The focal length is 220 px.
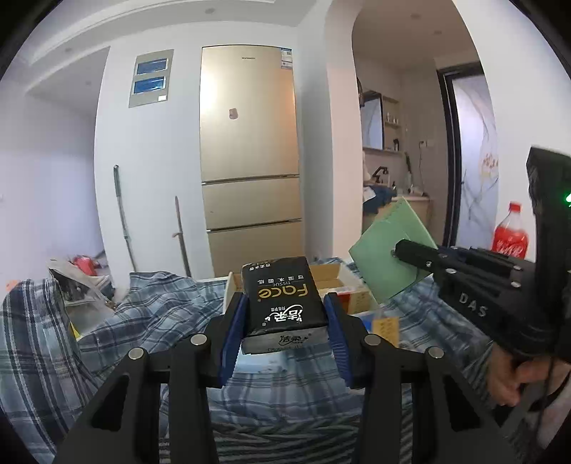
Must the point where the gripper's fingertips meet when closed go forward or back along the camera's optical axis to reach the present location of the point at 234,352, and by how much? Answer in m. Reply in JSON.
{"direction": "back", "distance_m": 0.046}

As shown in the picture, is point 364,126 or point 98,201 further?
point 364,126

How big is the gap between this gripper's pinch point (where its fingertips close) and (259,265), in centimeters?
2.7

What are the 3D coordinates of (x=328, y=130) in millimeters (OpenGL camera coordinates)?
(277, 710, -1267)

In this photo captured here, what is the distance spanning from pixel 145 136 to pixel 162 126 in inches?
6.06

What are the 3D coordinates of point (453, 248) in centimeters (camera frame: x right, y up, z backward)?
(14.1, -0.7, -14.5)

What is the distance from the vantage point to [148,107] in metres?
1.17

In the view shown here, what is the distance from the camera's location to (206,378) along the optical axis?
6.2 centimetres

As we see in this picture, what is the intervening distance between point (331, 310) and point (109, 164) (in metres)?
1.83

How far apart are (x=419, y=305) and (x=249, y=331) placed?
35.4cm

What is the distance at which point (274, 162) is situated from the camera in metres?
1.10

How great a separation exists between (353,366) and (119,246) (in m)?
1.85

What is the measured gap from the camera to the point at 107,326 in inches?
8.54

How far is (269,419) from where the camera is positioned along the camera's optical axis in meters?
0.17

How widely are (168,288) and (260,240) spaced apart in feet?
2.57

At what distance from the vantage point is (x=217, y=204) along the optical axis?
3.517 ft

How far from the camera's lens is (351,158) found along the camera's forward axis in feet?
4.33

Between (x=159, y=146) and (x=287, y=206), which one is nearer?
(x=287, y=206)

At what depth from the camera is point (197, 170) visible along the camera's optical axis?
1438mm

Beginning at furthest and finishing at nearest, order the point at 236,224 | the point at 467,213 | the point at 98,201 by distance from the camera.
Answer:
the point at 467,213
the point at 98,201
the point at 236,224

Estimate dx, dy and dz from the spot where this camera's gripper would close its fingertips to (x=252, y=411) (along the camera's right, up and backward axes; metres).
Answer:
(-0.034, -0.144, -0.047)

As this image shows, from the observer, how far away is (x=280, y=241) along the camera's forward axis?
1223 mm

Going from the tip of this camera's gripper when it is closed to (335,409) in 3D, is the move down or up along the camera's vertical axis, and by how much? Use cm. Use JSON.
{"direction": "down", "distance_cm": 14.6}

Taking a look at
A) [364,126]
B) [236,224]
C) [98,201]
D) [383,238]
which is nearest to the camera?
[383,238]

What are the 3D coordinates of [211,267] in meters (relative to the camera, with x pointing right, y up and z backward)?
(-0.578, -0.209, -1.650)

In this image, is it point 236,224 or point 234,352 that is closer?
point 234,352

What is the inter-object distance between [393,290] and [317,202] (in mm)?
1434
